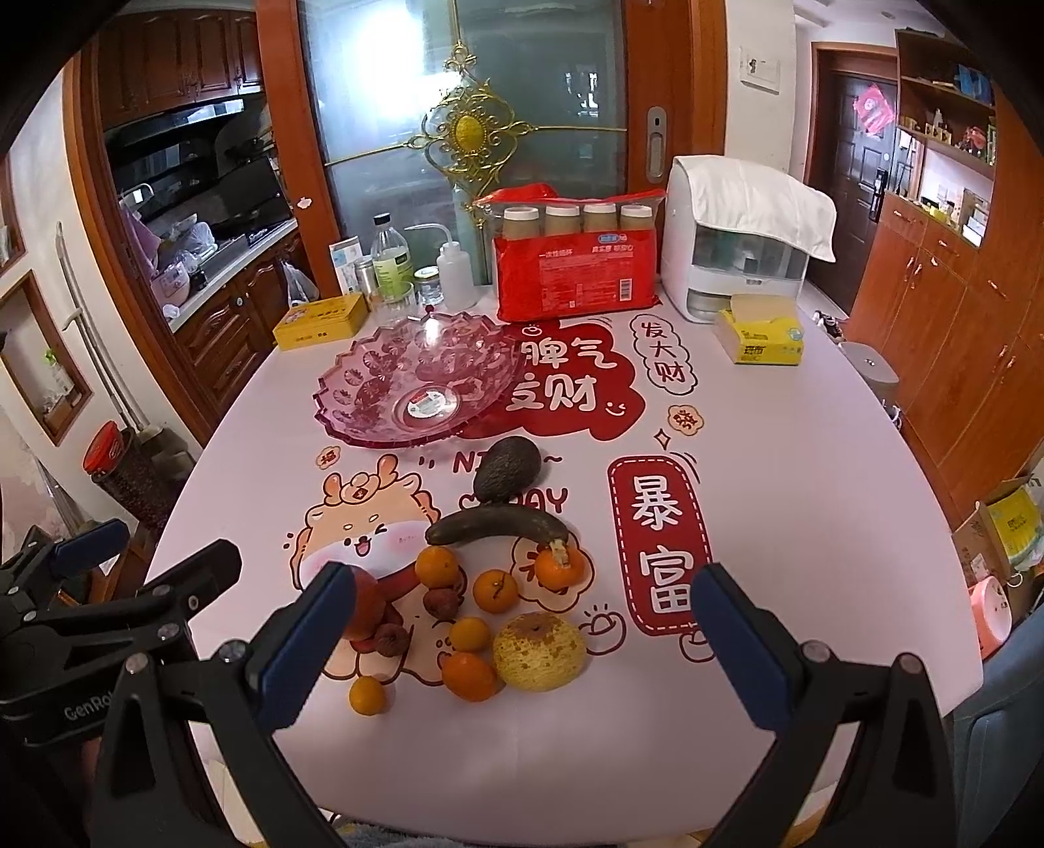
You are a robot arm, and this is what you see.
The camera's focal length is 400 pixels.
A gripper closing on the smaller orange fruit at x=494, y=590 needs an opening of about 4.0 cm.
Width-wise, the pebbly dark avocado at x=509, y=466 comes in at 5.6 cm.
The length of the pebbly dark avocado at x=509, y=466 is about 8.0 cm.
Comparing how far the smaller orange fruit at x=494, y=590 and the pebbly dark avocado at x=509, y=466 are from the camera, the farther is the pebbly dark avocado.
